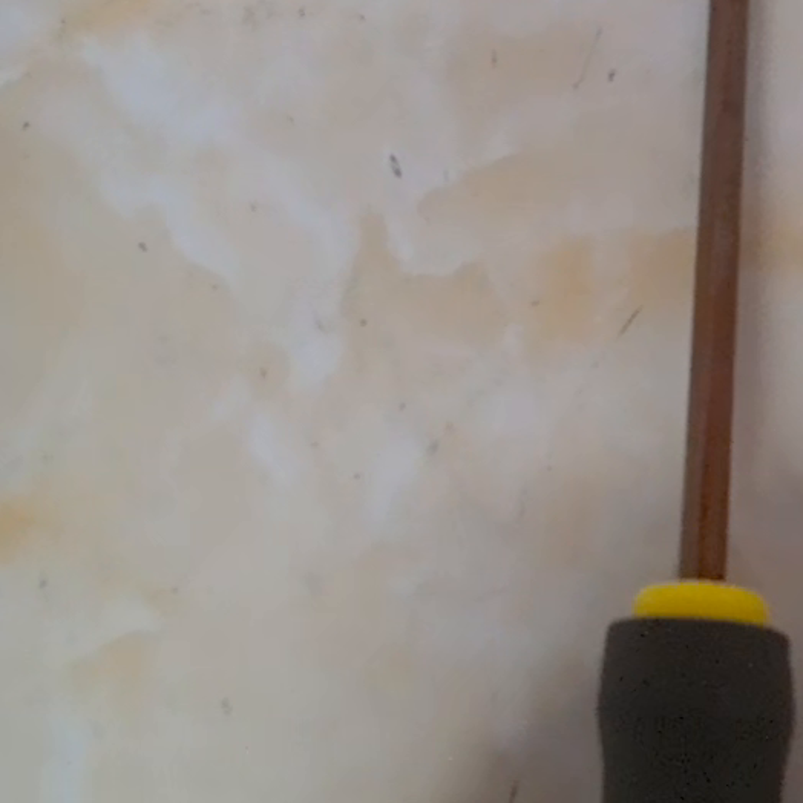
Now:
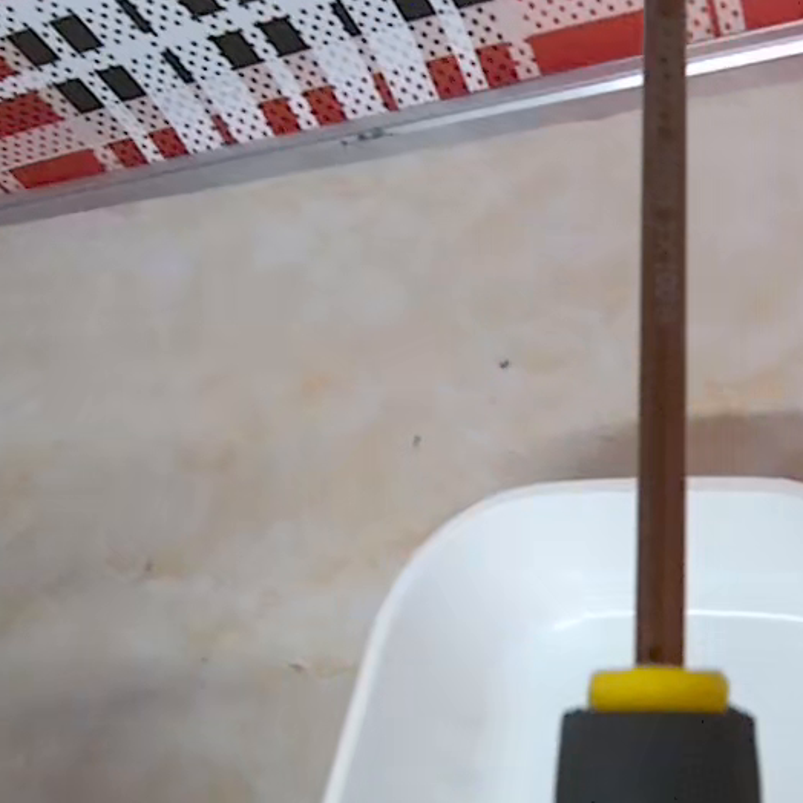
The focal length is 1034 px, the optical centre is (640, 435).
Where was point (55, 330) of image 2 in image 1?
out of view
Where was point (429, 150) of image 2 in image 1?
out of view
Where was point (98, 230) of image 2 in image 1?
out of view
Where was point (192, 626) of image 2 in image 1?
out of view
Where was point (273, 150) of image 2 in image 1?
out of view
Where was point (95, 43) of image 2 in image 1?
out of view
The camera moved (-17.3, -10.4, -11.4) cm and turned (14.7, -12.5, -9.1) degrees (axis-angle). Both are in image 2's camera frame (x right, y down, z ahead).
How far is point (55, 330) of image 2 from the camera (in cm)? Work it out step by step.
In image 1: out of view, so can't triangulate
Depth ≈ 55.1 cm
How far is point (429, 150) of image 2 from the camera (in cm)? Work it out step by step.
In image 1: out of view, so can't triangulate
Depth ≈ 51.6 cm
